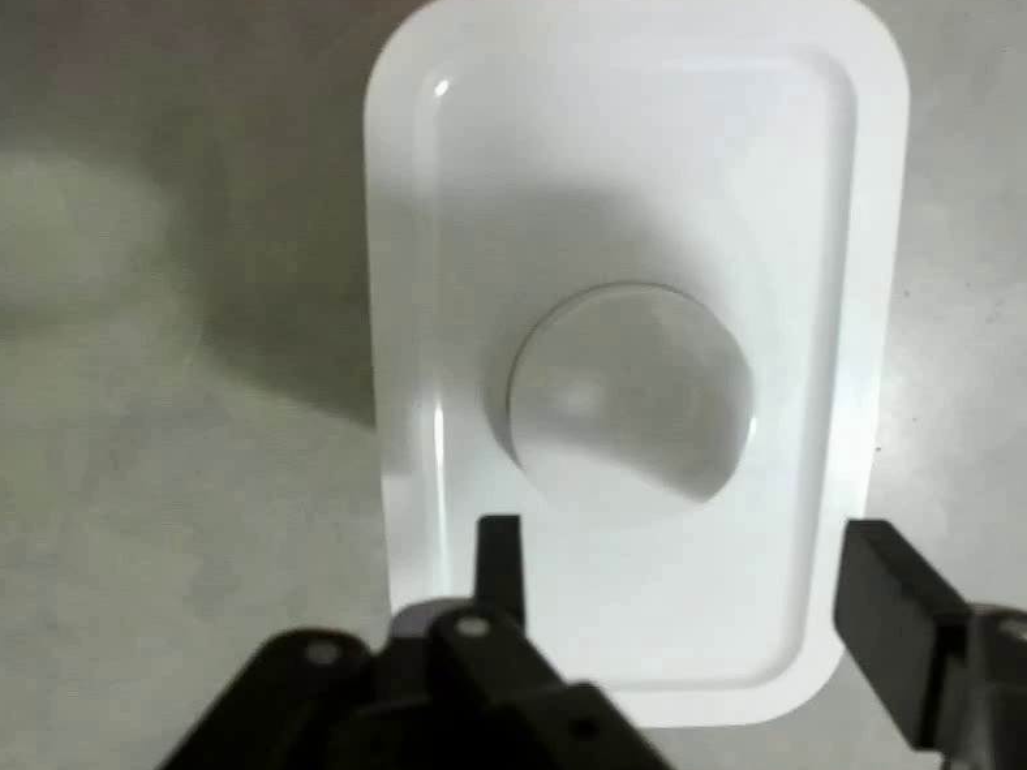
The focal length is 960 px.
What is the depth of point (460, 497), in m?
0.22
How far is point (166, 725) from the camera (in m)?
0.42
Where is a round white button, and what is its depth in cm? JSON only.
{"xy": [628, 379], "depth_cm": 19.9}
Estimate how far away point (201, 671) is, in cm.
40.8
